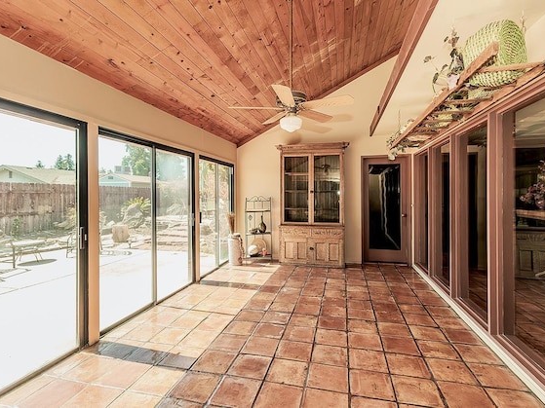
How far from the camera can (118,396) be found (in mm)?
2032

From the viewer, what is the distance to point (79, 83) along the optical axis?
8.56 feet

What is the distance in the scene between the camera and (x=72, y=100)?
255 centimetres

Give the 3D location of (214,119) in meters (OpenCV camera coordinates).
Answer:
(-0.93, -1.35, 4.68)

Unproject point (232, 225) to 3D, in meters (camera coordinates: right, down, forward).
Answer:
(-0.82, 0.44, 6.01)

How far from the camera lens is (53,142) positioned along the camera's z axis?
8.22ft

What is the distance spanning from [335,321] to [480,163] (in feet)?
9.54

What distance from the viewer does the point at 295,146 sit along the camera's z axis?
562cm

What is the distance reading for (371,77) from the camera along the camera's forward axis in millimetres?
5599

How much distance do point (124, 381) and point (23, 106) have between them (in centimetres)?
219

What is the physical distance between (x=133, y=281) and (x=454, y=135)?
414 cm

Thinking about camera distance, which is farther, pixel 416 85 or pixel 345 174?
pixel 345 174

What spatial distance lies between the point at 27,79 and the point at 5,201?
3.01ft

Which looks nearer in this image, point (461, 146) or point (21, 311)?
point (21, 311)

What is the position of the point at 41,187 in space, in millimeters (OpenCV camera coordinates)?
(-1886, -135, 2411)

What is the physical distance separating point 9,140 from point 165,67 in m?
1.48

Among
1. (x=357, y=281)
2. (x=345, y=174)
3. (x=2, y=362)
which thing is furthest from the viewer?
(x=345, y=174)

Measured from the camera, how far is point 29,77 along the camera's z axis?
7.26 ft

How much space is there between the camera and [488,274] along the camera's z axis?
260cm

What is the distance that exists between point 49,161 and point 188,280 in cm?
265

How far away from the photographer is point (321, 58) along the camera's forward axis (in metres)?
4.33

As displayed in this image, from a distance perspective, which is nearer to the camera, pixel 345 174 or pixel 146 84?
pixel 146 84

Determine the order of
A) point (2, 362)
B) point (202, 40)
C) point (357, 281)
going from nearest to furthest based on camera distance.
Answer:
point (2, 362), point (202, 40), point (357, 281)
